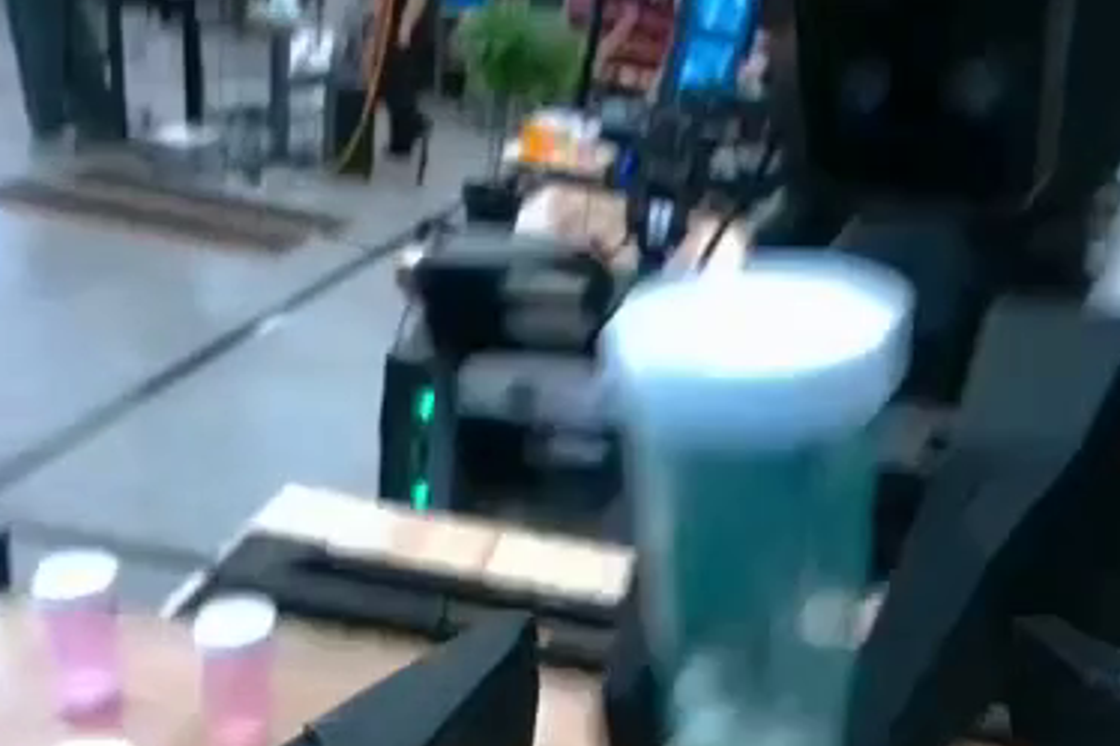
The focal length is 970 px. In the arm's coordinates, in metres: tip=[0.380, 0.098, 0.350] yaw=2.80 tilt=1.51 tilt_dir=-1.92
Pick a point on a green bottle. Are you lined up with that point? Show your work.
Green bottle: at (759, 546)
Where the gripper would land if lowered vertically: (793, 662)
Error right in the picture ≈ -0.007 m
Error up in the picture ≈ -0.008 m (measured parallel to the ground, though from here the point appears above the landing spot)
Picture right, in the arm's axes = (cos(yaw), sin(yaw)) = (cos(2.80), sin(2.80)) = (-0.942, 0.335)
Picture up, in the arm's axes = (-sin(yaw), cos(yaw)) = (-0.335, -0.942)
Move = error right · picture right + error up · picture up = -0.007 · (-0.942, 0.335) + (-0.008) · (-0.335, -0.942) = (0.009, 0.005) m
Goal = tip + move = (0.380, 0.098) + (0.009, 0.005) = (0.389, 0.103) m
Length of the move = √(0.009² + 0.005²) = 0.010 m
Lined up (within 0.02 m)? 0.010 < 0.02, so yes
